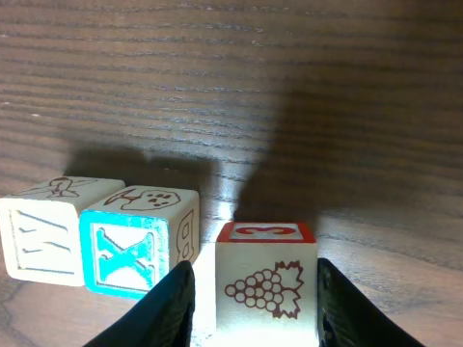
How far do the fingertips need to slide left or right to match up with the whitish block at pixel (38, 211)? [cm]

About 7 centimeters to the left, I think.

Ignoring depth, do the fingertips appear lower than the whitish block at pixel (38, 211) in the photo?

Yes.

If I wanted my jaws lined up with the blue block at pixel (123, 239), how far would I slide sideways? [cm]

It comes to 4 centimeters to the left.

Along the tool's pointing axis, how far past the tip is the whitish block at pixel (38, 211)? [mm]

Roughly 14 millimeters.

